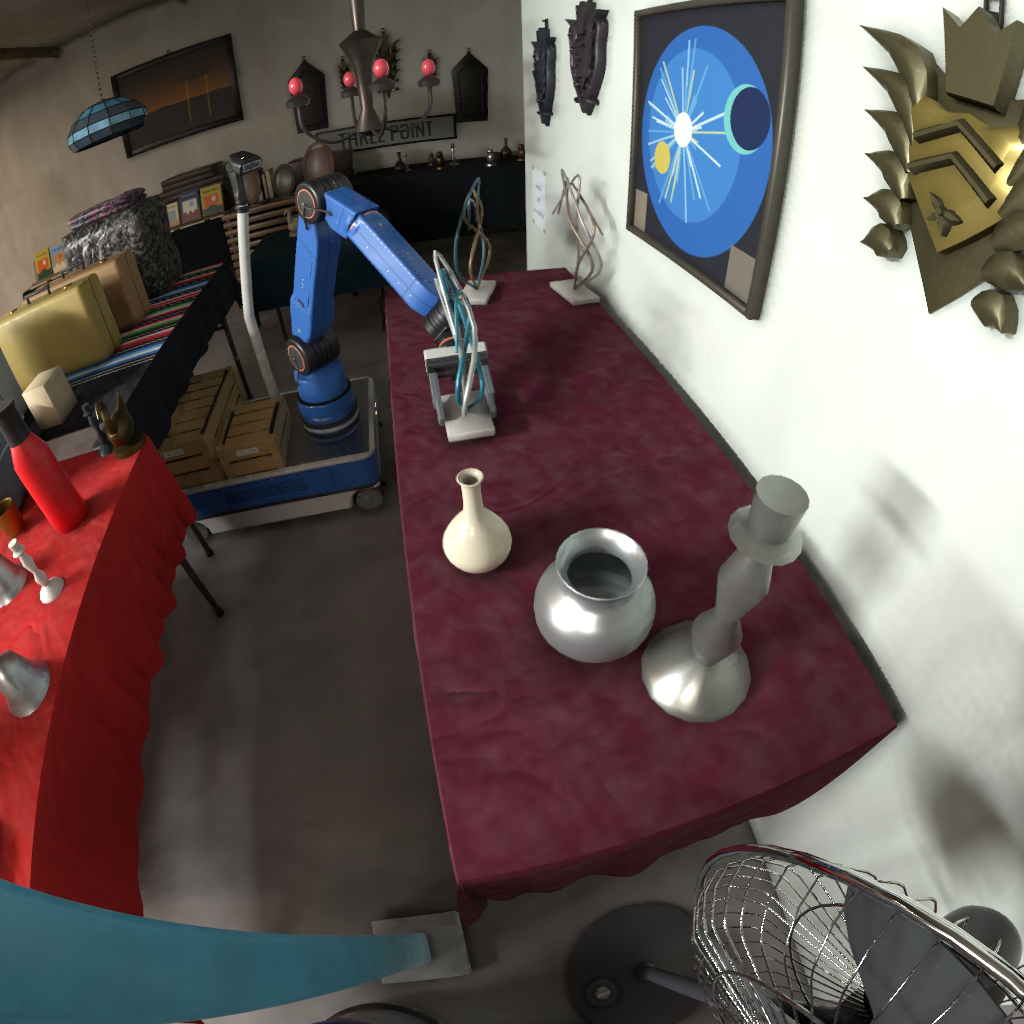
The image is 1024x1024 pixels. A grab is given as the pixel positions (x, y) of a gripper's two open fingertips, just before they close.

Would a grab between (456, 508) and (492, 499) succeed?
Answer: Yes

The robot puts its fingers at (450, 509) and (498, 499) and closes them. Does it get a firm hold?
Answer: Yes

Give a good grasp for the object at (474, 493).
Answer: [[453, 512], [495, 490]]

